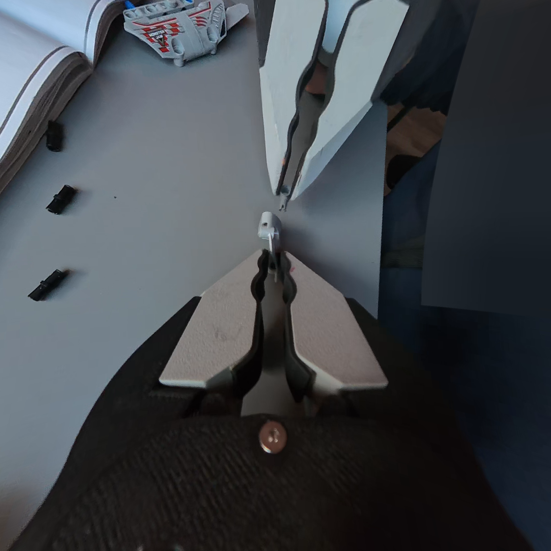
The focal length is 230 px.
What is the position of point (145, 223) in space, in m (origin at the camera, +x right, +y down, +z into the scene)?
(-0.076, -0.030, 0.134)

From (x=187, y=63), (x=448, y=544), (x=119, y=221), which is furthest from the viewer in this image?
(x=187, y=63)

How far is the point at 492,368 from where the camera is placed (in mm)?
138

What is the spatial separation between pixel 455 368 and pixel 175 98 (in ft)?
0.87

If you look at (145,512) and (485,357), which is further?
(485,357)

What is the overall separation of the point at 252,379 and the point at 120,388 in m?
0.04

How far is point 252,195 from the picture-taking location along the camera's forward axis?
0.17m

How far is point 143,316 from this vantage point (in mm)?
123

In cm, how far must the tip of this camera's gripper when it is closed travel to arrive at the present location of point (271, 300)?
3.1

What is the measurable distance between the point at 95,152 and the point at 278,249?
0.393 ft

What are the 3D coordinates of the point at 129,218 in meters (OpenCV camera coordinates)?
(-0.083, -0.032, 0.132)

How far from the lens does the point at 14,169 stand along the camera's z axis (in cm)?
11.6

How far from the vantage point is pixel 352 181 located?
0.674 ft

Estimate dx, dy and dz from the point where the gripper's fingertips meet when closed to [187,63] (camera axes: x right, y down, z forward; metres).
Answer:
(-0.065, -0.143, 0.020)

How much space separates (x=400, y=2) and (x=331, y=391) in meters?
0.17

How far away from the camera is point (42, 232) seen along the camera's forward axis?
0.12 m

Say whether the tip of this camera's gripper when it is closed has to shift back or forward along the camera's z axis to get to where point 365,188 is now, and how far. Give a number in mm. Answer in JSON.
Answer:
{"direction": "forward", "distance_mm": 57}

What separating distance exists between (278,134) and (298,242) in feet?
0.23

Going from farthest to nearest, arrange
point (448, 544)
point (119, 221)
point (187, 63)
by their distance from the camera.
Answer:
point (187, 63) → point (119, 221) → point (448, 544)

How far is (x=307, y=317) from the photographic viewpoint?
0.281 ft

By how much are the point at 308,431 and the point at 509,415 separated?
148 millimetres

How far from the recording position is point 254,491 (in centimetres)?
4.3

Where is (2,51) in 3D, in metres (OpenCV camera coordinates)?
(-0.134, -0.110, 0.114)

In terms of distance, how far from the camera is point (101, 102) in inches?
5.60

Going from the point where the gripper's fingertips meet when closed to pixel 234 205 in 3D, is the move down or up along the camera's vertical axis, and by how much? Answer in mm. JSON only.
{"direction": "up", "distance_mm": 33}

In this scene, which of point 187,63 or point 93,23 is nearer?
point 93,23

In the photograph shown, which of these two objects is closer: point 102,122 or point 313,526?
point 313,526
